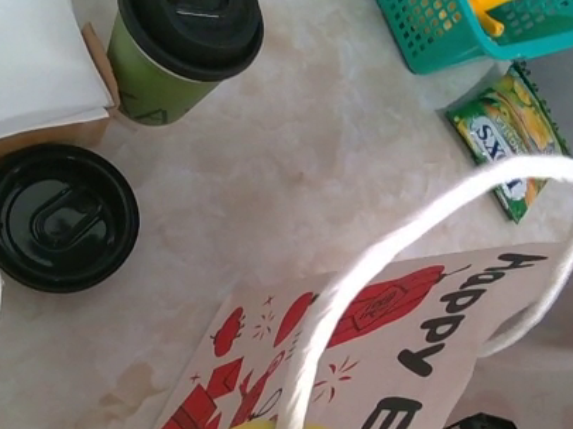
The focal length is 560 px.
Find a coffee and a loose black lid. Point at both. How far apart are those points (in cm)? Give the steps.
Coffee: pixel (181, 27), depth ≈ 30.0 cm
Loose black lid: pixel (59, 218), depth ≈ 34.6 cm
Difference in the image plane ≈ 13.1 cm
Depth difference = 34.6 - 30.0 = 4.6 cm
Straight-line distance = √(difference in the image plane² + depth difference²) = √(13.1² + 4.6²) = 13.9 cm
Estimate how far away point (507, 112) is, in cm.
59.9
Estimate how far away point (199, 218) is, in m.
0.415
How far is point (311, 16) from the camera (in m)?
0.527
